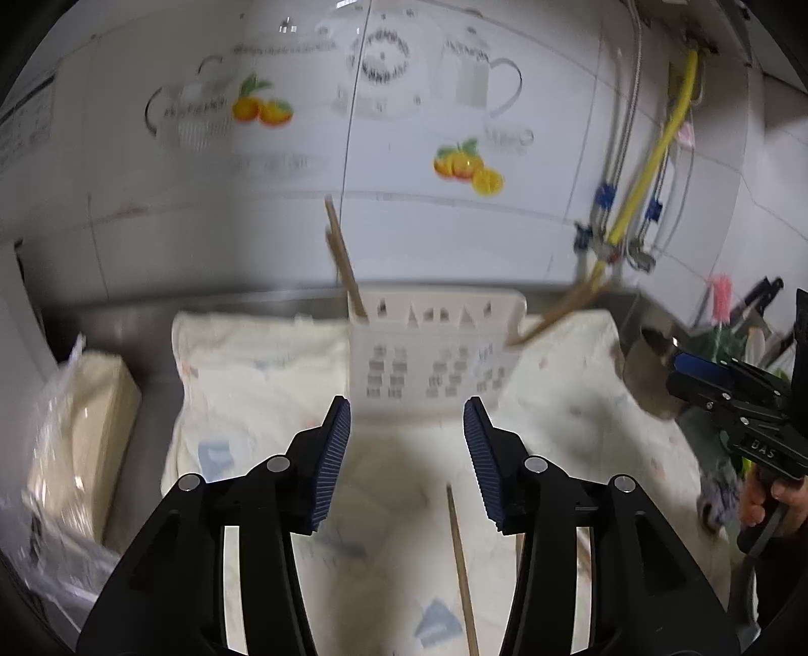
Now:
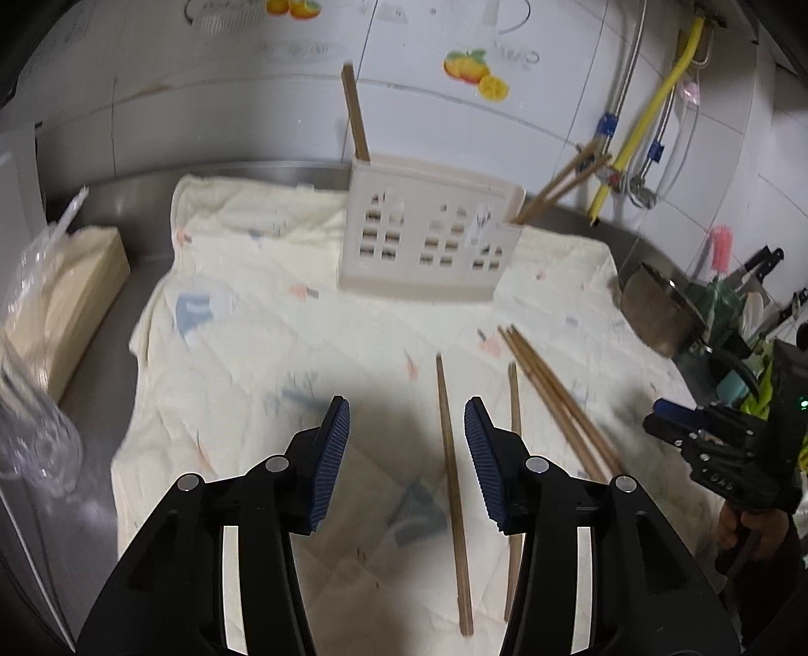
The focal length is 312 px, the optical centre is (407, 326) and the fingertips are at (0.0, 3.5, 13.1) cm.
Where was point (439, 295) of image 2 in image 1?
[445, 415]
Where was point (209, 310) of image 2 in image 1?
[230, 456]
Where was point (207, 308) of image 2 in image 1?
[228, 454]
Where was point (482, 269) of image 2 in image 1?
[485, 389]
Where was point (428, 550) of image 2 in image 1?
[448, 649]
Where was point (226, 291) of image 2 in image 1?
[243, 434]
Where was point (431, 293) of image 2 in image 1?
[437, 416]
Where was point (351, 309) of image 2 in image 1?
[364, 444]
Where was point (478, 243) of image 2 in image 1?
[481, 371]
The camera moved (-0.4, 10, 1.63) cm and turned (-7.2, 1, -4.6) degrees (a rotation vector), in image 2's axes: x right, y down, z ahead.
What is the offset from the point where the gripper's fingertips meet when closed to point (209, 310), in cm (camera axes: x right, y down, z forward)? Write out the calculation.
Match in image 1: (230, 456)
Lens distortion: too large to triangulate
Estimated depth ~ 25.4 cm
Right of the camera ~ -18.9 cm
Down from the camera ~ -1.5 cm
From the fingertips = (right, down, depth) - fingertips = (-18.9, -1.5, 25.4) - (0.0, 3.5, 13.1) = (-18.9, -5.0, 12.3) cm
Between the fingers? no
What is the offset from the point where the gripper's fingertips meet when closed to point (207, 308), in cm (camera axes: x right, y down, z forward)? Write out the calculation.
Match in image 1: (228, 454)
Lens distortion: too large to triangulate
Estimated depth ~ 25.4 cm
Right of the camera ~ -19.1 cm
Down from the camera ~ -1.7 cm
From the fingertips = (right, down, depth) - fingertips = (-19.1, -1.7, 25.4) - (0.0, 3.5, 13.1) = (-19.1, -5.2, 12.3) cm
Between the fingers? no
